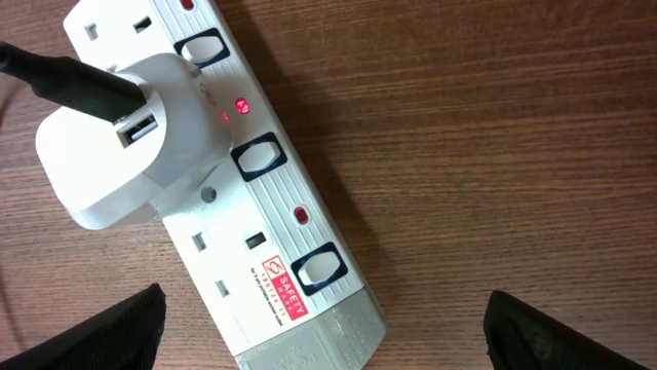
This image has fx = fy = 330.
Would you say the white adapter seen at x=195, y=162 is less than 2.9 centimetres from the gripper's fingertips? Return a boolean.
false
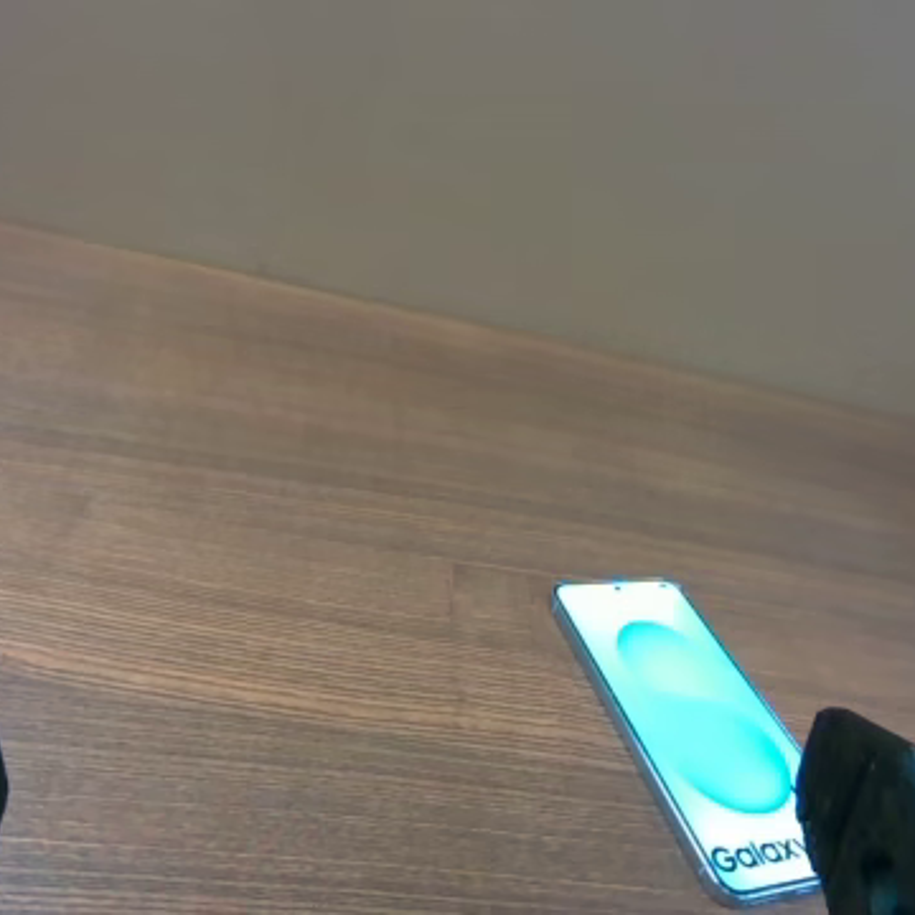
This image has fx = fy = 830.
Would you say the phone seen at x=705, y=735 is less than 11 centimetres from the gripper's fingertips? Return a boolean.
false
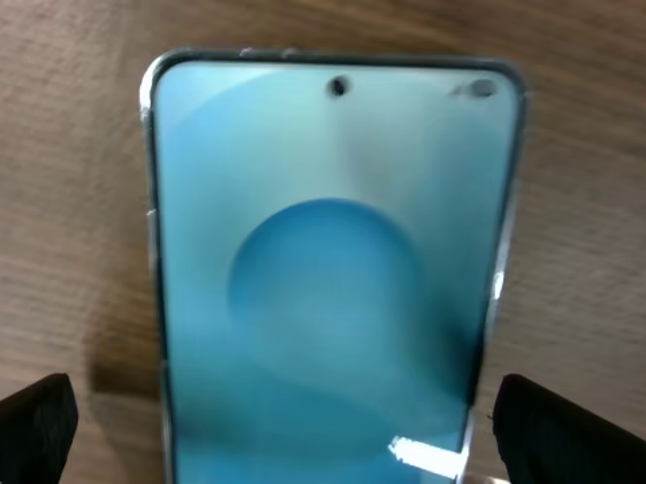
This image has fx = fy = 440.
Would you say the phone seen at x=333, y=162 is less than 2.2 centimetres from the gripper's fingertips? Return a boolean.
false
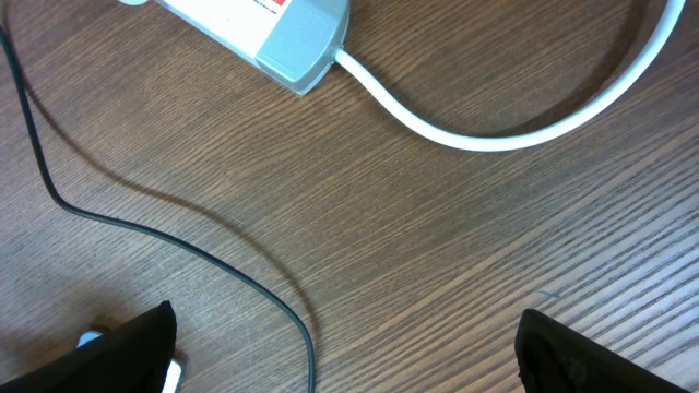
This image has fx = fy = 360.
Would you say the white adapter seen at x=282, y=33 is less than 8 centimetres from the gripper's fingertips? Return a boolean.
false
